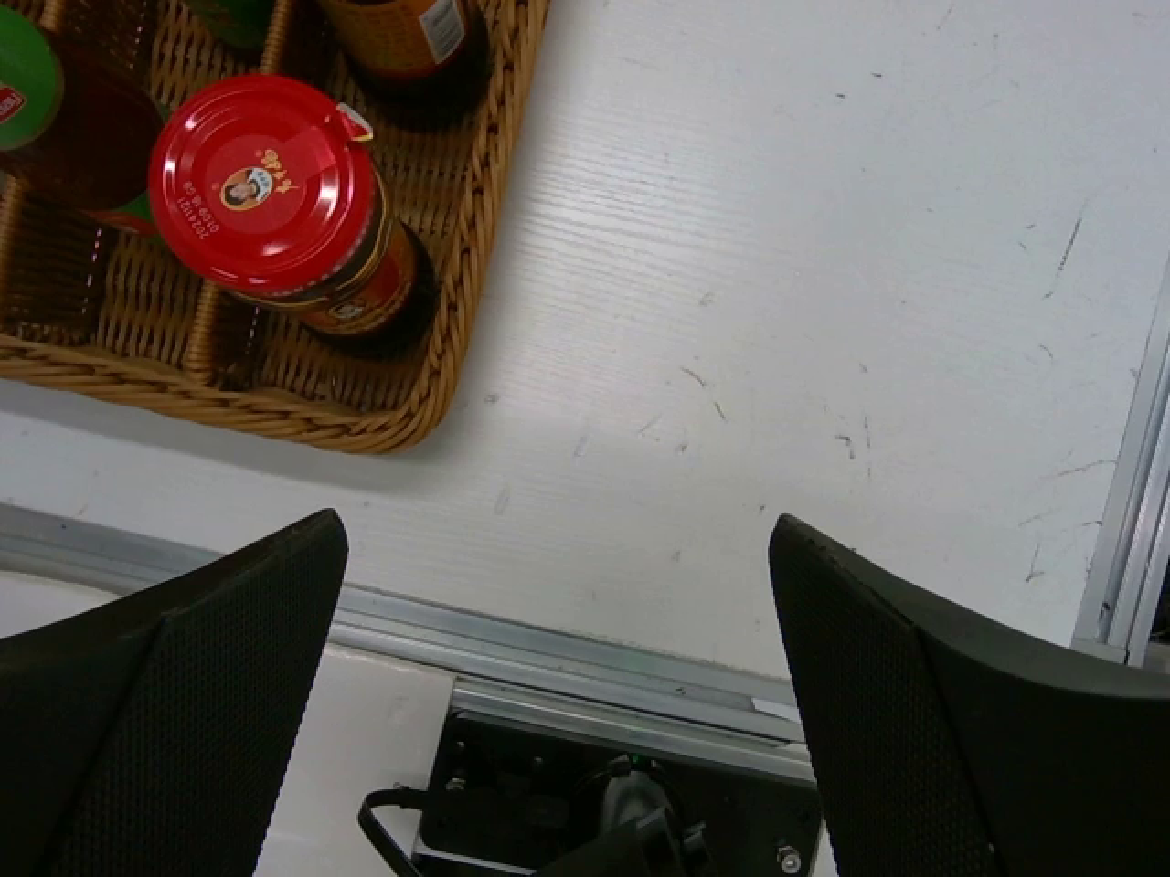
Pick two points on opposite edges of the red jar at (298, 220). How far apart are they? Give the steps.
Actual size ≈ 6.4 cm
Opposite edges: (257, 304), (352, 113)
Apparent size = √((352 − 257)² + (304 − 113)²) = 213 px
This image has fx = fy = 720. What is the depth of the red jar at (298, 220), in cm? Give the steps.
Depth = focal length × actual size ÷ apparent size = 720 × 6.4 ÷ 213 = 21.6 cm
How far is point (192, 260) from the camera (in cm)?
21.0
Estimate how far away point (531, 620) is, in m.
0.37
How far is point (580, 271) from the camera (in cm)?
35.9
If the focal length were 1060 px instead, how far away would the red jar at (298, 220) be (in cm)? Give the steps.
Depth = focal length × actual size ÷ apparent size = 1060 × 6.4 ÷ 213 = 31.8 cm
